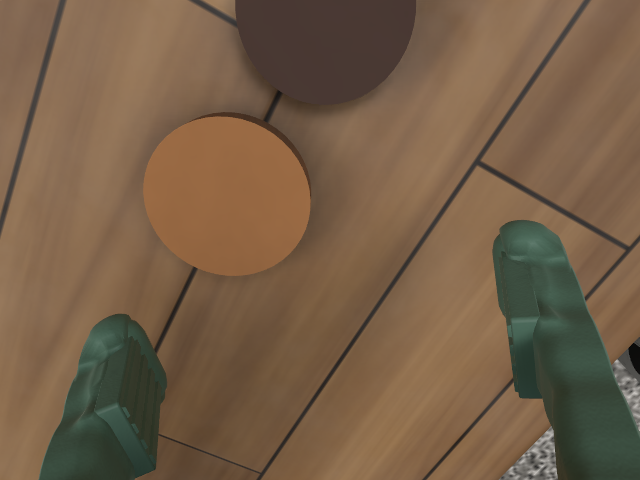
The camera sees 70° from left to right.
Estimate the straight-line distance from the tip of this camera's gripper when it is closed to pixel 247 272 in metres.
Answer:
0.082

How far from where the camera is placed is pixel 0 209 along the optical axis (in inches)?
8.33

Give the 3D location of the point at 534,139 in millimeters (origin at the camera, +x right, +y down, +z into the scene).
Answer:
(93, -44, 197)

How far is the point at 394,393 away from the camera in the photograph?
0.831 feet

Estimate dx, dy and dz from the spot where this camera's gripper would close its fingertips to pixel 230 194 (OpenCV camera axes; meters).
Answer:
(-0.038, -0.040, 0.060)

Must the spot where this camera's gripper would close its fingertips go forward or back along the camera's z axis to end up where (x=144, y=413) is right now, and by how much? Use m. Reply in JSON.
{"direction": "back", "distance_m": 0.021}

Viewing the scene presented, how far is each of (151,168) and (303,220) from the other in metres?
0.068

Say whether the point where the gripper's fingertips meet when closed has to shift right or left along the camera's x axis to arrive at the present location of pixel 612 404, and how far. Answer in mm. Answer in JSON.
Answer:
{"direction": "right", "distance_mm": 45}

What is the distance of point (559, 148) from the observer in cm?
19.9

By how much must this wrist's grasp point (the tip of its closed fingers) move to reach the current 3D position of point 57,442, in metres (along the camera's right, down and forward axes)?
(-0.055, 0.022, -0.039)

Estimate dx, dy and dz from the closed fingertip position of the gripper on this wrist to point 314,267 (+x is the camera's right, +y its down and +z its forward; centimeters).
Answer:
(-0.2, -0.7, 8.8)

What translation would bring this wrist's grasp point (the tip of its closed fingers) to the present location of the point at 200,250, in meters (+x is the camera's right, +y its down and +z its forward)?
(-0.054, -0.016, 0.071)

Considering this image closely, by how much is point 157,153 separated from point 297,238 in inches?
2.71

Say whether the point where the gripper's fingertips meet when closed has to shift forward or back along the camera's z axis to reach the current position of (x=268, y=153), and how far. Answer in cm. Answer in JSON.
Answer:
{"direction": "forward", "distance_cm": 5.3}

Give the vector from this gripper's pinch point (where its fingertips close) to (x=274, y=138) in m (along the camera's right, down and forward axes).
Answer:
(-0.018, -0.062, 0.051)

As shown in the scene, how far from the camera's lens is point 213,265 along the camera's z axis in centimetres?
20.8

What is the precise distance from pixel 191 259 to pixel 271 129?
0.228 feet

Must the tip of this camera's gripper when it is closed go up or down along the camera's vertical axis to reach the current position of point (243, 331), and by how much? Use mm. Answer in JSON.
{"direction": "down", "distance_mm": 27}

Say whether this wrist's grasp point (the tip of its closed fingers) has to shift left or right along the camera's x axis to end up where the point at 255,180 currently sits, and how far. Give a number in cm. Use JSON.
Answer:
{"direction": "left", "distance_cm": 2.7}

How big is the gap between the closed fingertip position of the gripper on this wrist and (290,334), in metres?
0.109
